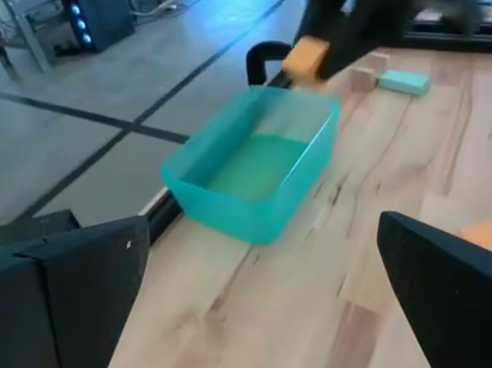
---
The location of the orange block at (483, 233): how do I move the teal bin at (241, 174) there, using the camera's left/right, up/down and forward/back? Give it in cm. 19.0 centimeters right, 4.5 centimeters down, 15.4 centimeters back
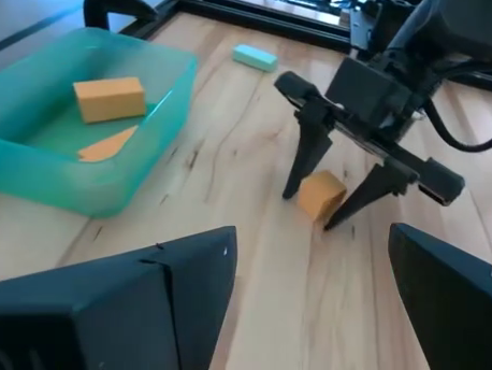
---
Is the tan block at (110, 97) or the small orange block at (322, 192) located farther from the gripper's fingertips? the tan block
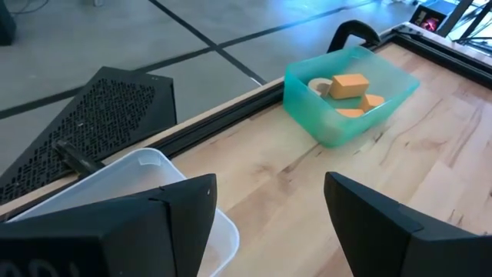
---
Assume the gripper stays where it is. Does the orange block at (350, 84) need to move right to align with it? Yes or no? no
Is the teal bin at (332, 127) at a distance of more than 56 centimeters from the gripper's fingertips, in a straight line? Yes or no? no
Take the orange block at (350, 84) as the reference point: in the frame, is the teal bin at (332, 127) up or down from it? down
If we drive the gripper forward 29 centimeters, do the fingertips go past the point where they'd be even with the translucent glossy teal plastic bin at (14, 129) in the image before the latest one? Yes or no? yes
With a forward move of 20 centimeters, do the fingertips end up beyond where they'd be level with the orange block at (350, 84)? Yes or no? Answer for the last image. no
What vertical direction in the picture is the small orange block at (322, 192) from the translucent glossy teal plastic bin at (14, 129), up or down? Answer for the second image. down
